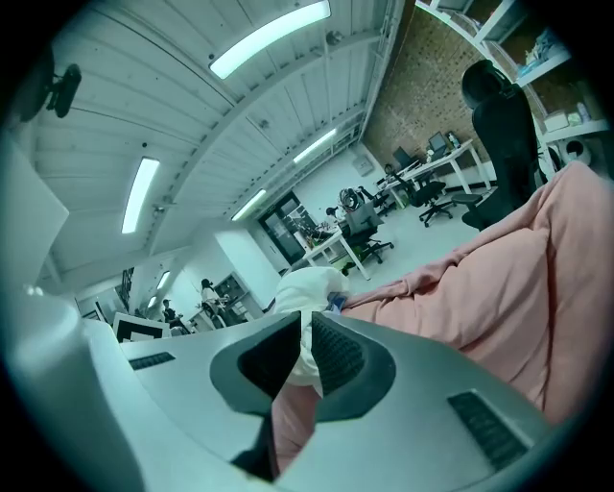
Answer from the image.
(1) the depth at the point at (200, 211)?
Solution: Somewhere near 297 cm.
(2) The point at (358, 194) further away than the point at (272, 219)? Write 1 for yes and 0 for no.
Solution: 0
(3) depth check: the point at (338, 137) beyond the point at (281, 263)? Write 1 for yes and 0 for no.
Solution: 0
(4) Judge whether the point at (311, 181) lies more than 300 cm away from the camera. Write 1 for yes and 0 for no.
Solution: 1
